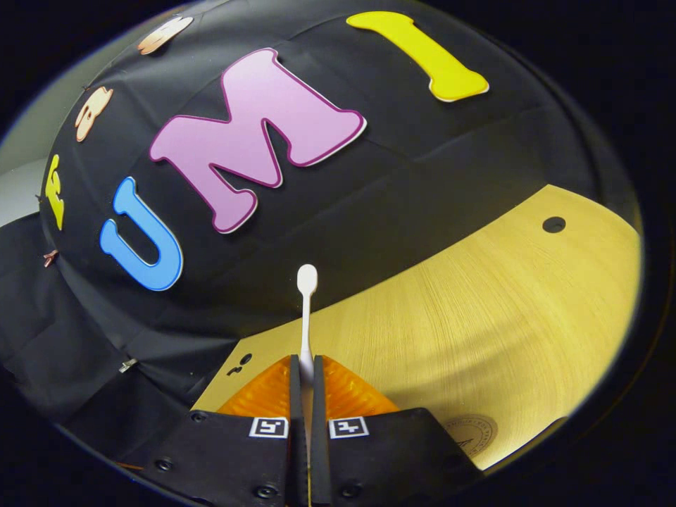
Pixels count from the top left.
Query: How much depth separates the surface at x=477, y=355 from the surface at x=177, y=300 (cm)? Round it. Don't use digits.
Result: thirty-two centimetres
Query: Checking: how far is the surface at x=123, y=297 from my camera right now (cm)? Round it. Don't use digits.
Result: fifty-four centimetres
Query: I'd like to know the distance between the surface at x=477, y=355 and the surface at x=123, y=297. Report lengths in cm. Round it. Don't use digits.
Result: one hundred two centimetres
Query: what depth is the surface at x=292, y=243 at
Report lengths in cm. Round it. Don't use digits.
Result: forty-seven centimetres
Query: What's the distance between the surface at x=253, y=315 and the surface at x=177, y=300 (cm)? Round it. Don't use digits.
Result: twenty-five centimetres
